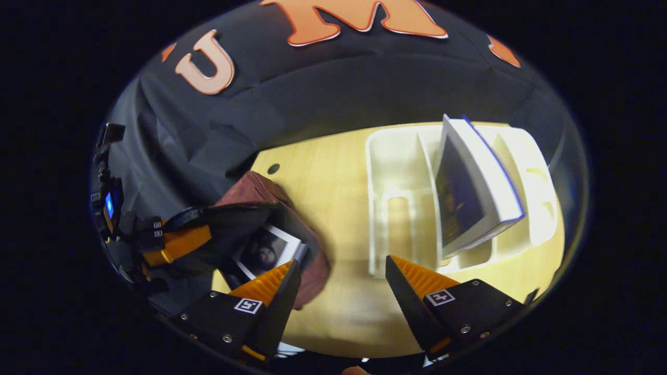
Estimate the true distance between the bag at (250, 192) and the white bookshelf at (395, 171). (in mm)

346 millimetres.

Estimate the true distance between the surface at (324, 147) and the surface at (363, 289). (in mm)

496 millimetres.

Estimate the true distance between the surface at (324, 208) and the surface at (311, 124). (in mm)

325 millimetres.

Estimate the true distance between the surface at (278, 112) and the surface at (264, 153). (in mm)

265 millimetres.

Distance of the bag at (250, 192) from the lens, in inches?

15.1 inches.

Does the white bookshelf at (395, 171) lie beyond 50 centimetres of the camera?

No.

